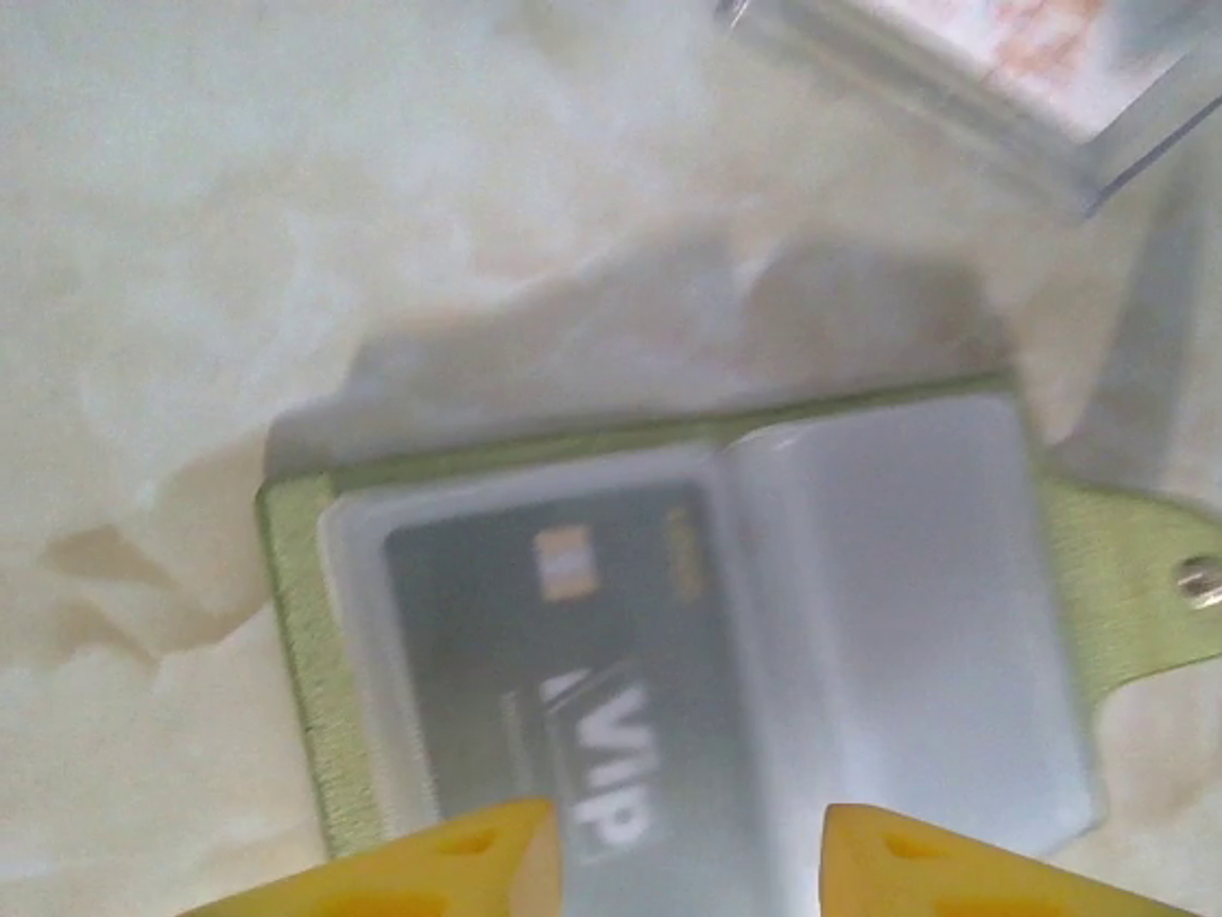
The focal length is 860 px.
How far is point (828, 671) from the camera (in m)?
0.15
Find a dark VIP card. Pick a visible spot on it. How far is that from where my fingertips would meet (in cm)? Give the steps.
Where the fingertips would meet: pixel (691, 844), depth ≈ 9.4 cm
Dark VIP card: pixel (564, 623), depth ≈ 13.6 cm
Forward = object depth − fingertip depth = 13.6 − 9.4 = 4.2 cm
Right of the fingertips ≈ -2.0 cm
Down from the fingertips ≈ -2.0 cm
Distance = √(forward² + right² + down²) = √(4.2² + (-2.0)² + (-2.0)²) = 5.1 cm
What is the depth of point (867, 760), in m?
0.16
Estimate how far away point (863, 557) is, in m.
0.16
